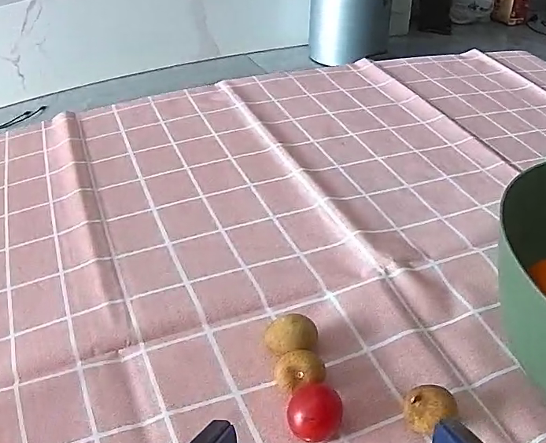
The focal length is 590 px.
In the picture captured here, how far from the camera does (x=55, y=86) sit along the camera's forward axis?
165.3 centimetres

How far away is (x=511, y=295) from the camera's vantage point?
10.76 inches

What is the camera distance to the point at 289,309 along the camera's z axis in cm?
35.0

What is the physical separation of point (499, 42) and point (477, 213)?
1915 millimetres

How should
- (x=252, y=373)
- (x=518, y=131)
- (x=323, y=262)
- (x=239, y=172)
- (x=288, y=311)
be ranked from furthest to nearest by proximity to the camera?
1. (x=518, y=131)
2. (x=239, y=172)
3. (x=323, y=262)
4. (x=288, y=311)
5. (x=252, y=373)

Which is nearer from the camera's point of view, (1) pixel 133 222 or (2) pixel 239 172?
(1) pixel 133 222

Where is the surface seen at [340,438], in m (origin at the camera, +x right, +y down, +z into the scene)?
(0.032, 0.108, 0.276)

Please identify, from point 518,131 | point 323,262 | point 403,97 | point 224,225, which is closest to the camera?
point 323,262

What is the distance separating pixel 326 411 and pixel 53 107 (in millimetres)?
1551

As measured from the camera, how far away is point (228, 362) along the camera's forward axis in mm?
317

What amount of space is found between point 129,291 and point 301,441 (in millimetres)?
152

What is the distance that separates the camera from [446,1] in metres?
2.061

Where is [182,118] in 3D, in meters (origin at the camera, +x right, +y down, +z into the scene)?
(-0.089, -0.101, 0.562)

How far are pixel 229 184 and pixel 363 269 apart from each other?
0.142m

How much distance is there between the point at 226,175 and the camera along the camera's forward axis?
47.7 cm

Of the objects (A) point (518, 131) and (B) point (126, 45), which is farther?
(B) point (126, 45)

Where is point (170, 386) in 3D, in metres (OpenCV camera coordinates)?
(-0.056, 0.088, 0.304)

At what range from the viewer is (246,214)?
1.415 ft

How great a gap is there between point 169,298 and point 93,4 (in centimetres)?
146.9

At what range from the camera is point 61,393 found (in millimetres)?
299

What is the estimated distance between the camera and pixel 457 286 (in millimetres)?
364

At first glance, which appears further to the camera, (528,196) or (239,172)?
(239,172)

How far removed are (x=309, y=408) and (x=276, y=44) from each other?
1.738m
